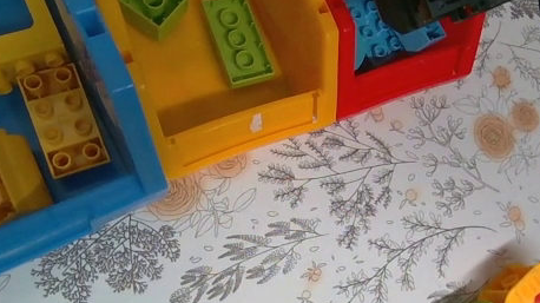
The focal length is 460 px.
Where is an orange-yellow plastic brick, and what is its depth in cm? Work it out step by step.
Pixel: (61, 122)
Opposite edges: (43, 64), (82, 170)
Apparent span = sqrt((82 - 43)**2 + (170 - 64)**2) = 113 px
Actual span ~ 6.8 cm
Depth = focal length * actual span / apparent span = 460 * 6.8 / 113 = 27.7 cm
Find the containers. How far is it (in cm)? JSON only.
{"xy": [243, 132], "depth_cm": 27.5}
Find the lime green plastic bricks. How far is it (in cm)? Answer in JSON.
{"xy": [238, 37], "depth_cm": 32.0}
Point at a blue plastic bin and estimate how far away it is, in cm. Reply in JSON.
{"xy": [31, 238], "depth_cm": 21.6}
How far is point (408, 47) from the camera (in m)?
0.33
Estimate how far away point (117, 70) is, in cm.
18.9
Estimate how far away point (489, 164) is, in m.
0.37
